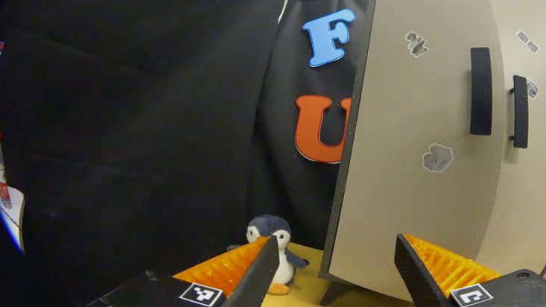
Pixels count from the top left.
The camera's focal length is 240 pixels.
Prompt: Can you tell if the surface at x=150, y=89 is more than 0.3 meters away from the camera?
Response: yep

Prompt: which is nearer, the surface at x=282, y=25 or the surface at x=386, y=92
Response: the surface at x=386, y=92

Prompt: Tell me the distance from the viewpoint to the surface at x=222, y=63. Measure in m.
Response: ~0.742 meters

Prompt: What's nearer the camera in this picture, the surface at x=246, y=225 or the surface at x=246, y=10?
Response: the surface at x=246, y=10

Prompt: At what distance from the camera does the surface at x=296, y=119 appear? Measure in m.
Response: ~0.924 meters

